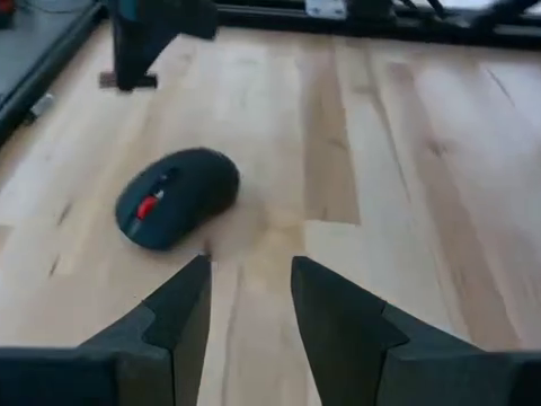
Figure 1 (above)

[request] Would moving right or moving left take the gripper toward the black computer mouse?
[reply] Left.
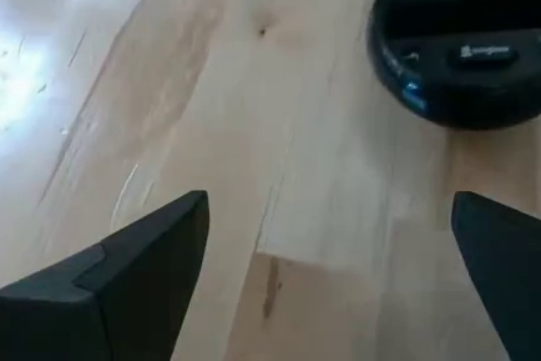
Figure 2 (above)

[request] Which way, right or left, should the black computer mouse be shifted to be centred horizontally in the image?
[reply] Left.
